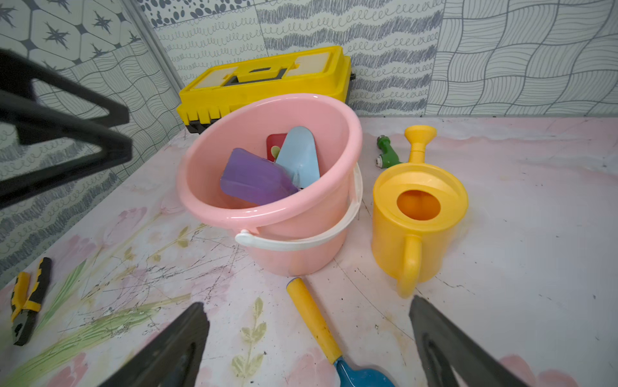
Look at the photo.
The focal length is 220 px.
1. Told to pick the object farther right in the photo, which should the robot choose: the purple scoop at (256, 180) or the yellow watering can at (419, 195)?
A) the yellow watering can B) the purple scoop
A) the yellow watering can
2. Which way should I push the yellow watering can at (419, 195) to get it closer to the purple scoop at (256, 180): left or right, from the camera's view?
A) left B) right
A) left
